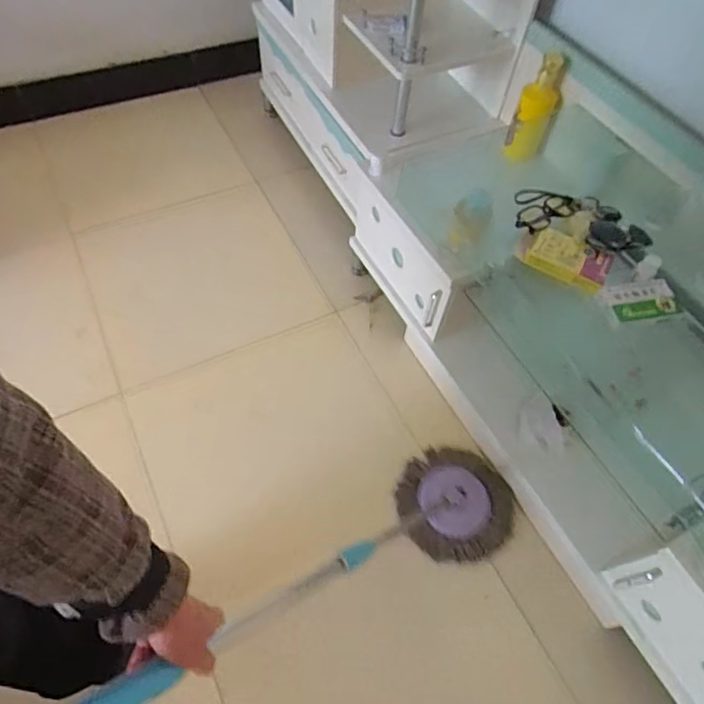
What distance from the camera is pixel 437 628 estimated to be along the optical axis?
3.454 ft

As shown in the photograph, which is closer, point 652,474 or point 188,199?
point 652,474

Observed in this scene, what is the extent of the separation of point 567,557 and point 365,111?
115.1cm

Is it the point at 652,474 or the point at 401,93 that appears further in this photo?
the point at 401,93

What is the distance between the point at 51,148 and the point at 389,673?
1768mm

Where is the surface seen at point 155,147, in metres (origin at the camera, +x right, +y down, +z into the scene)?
(-0.617, -0.645, 1.597)

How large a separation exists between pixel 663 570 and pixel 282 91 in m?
1.440

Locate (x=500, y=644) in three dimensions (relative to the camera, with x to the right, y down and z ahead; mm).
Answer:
(300, 589, 1023)

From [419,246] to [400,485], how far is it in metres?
0.546

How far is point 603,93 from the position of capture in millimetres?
1098

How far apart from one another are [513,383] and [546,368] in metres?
0.090

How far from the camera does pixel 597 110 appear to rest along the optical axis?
1.138m

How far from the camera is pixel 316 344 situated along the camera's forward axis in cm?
142.0

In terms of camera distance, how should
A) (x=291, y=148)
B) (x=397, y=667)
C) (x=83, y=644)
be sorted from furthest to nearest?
(x=291, y=148) → (x=397, y=667) → (x=83, y=644)

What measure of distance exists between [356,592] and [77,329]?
0.898 metres

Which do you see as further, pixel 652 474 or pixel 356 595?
pixel 356 595

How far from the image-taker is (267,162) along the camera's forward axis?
5.014 feet

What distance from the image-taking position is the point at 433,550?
1090mm

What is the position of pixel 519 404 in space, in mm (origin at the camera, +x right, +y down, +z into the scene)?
(368, 116, 1117)

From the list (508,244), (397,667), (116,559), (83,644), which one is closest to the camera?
(116,559)

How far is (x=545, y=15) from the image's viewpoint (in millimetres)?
1241

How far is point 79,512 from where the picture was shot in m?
0.324

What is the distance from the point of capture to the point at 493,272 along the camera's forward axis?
39.08 inches
